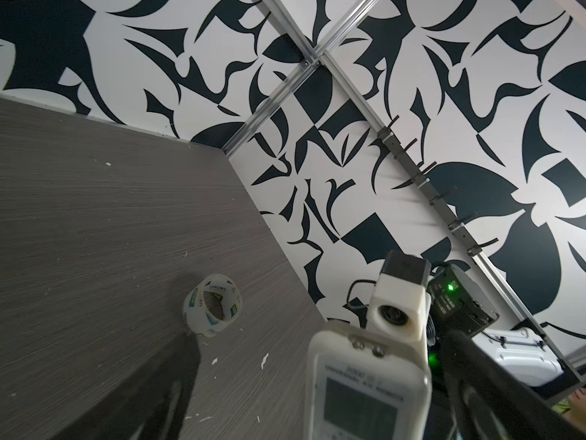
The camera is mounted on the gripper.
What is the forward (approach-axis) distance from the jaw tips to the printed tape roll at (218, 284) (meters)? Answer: about 0.303 m
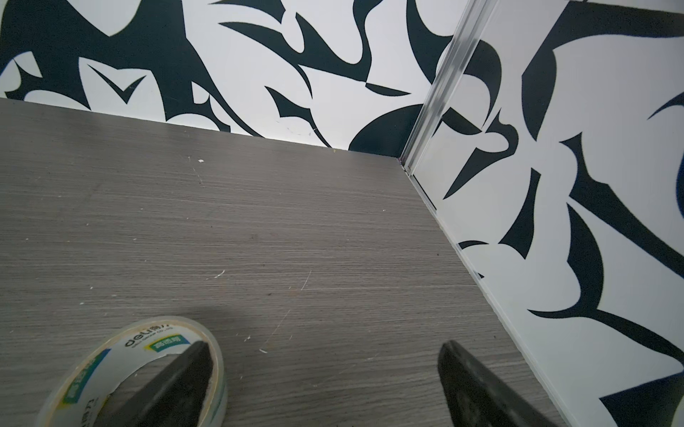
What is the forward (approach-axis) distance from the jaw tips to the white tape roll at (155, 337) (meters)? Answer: about 0.057 m
